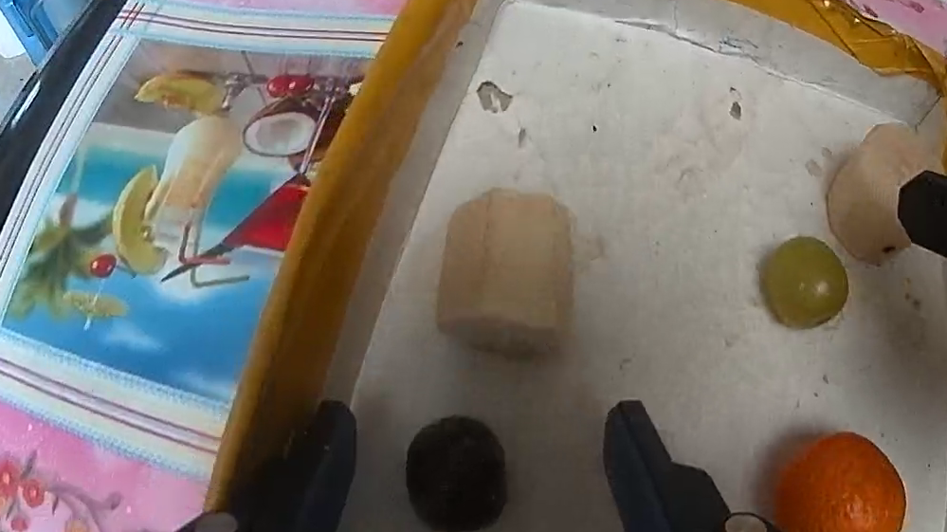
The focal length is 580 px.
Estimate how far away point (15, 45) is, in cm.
117.4
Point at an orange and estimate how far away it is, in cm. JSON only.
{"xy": [840, 495], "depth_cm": 10.3}
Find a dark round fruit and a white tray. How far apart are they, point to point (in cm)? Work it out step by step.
Dark round fruit: at (456, 486), depth ≈ 11.2 cm
White tray: at (677, 142), depth ≈ 17.7 cm
Gap in the image plane ≈ 10.8 cm
Depth gap = 17.7 - 11.2 = 6.5 cm
Total distance = sqrt(gap in the image plane^2 + depth gap^2) = sqrt(10.8^2 + 6.5^2) = 12.6 cm
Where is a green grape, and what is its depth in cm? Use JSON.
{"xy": [802, 282], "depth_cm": 13.8}
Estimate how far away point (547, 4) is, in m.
0.194
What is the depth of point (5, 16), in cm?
104.1
